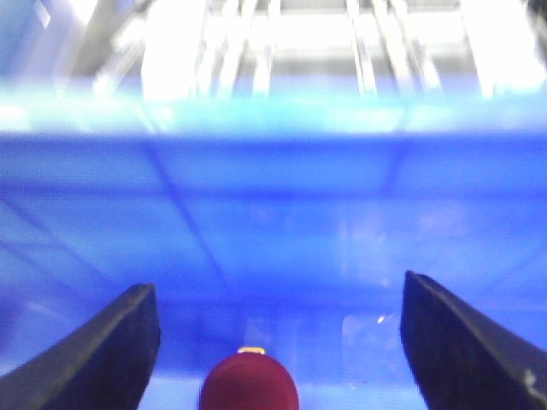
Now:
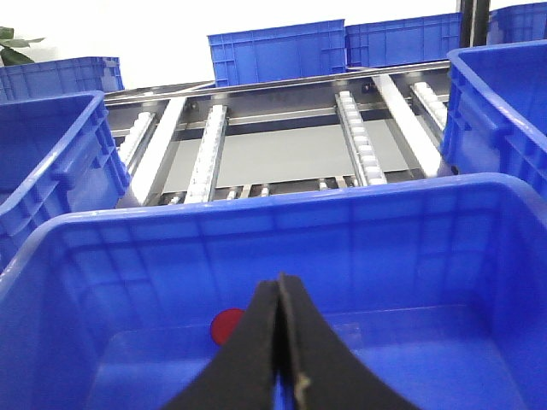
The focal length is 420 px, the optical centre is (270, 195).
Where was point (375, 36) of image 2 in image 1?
out of view
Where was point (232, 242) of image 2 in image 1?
[253, 206]
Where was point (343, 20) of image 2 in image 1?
out of view
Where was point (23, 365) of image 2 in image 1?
out of view
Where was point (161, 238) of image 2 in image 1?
[66, 185]
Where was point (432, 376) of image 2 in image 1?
out of view
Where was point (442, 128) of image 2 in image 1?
out of view
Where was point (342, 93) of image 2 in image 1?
out of view
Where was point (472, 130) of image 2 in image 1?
out of view
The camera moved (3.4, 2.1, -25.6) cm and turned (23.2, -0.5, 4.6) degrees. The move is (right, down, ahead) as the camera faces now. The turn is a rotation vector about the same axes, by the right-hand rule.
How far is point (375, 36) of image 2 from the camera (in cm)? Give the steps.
In image 1: out of view, so can't triangulate
Depth by eye ≈ 165.9 cm
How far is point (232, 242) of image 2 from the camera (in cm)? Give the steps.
In image 1: (253, 206)
Lens distortion: small
Corrected for the turn = (253, 206) rotated by (-23.2, 0.5, -4.6) degrees = (264, 389)
Parallax in y = 389 - 242 = 147 px
Pixels from centre = 389 - 195 = 194 px
Depth = (focal length · move down - pixels from centre · move ahead) / parallax = (420 · 2.1 - 194 · (-25.6)) / 147 = (882 - (-4966.4)) / 147 = 5848.4 / 147 = 39.8 cm
